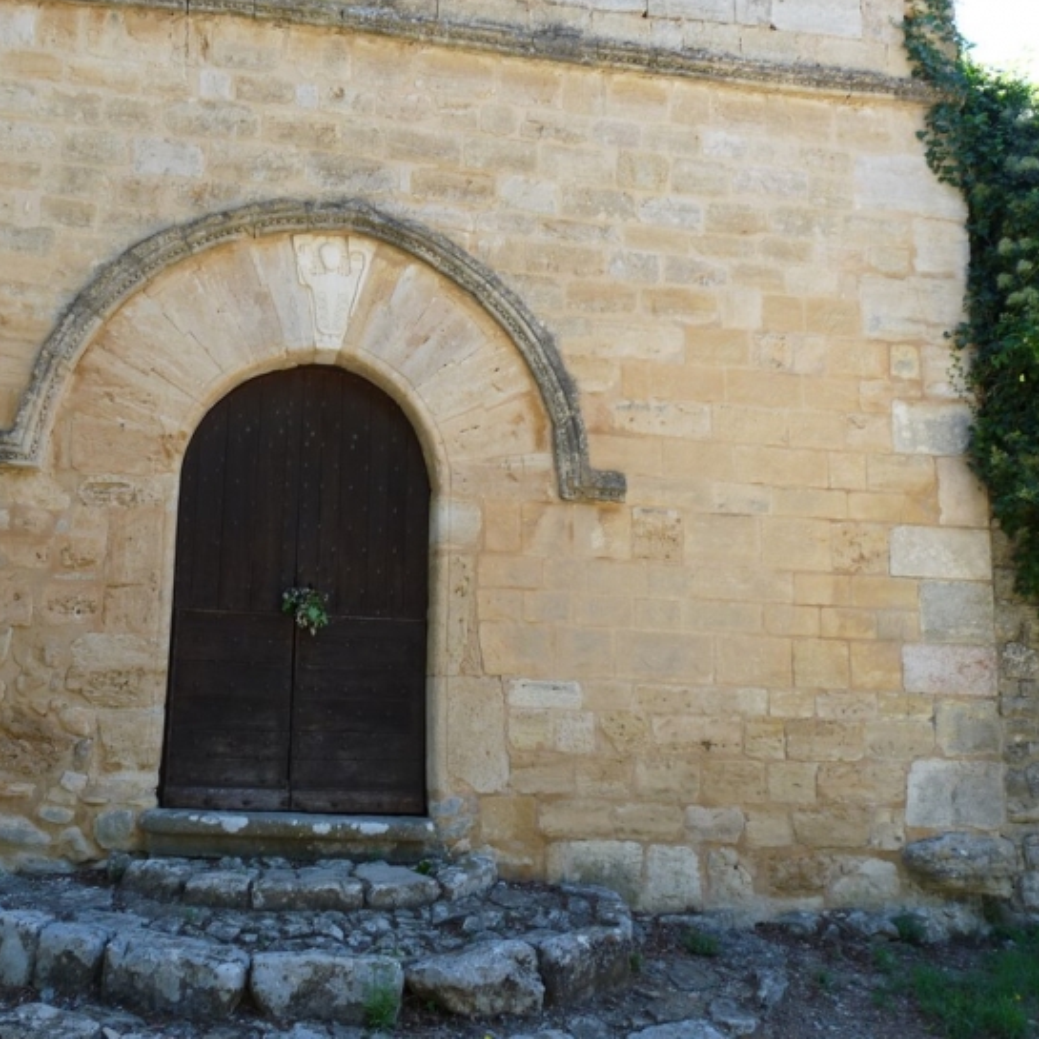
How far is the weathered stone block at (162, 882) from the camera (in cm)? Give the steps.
Edges: (122, 874), (190, 878)
Physical span ≈ 26.5 cm
Span in pixels = sqrt((190 - 122)^2 + (878 - 874)^2) = 68 px
Focal length ≈ 1130 px
Depth = focal length * physical span / span in pixels = 1130 * 26.5 / 68 = 440.4 cm
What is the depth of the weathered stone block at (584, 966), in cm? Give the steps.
Edges: (539, 966), (631, 966)
Physical span ≈ 33.7 cm
Span in pixels = 631 - 539 = 92 px
Depth = focal length * physical span / span in pixels = 1130 * 33.7 / 92 = 413.9 cm
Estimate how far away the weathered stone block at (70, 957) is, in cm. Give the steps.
Edges: (35, 957), (102, 957)
Physical span ≈ 22.7 cm
Span in pixels = 102 - 35 = 67 px
Depth = focal length * physical span / span in pixels = 1130 * 22.7 / 67 = 382.9 cm
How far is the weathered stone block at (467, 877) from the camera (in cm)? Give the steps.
Edges: (439, 883), (497, 868)
Physical span ≈ 24.5 cm
Span in pixels = sqrt((497 - 439)^2 + (883 - 868)^2) = 60 px
Depth = focal length * physical span / span in pixels = 1130 * 24.5 / 60 = 461.4 cm
